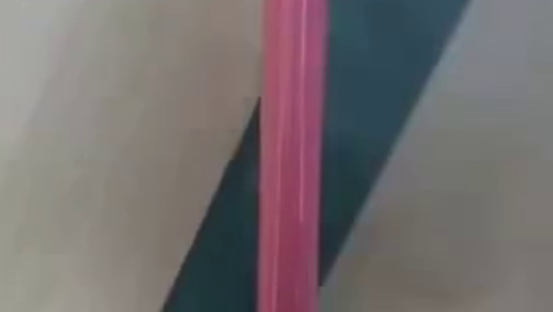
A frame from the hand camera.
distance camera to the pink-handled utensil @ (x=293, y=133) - 0.090 metres
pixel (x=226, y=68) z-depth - 0.107 metres
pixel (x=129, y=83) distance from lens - 0.105 metres
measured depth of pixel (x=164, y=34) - 0.105 metres
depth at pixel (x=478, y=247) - 0.119 metres
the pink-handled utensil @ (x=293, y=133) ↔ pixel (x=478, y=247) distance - 0.049 metres
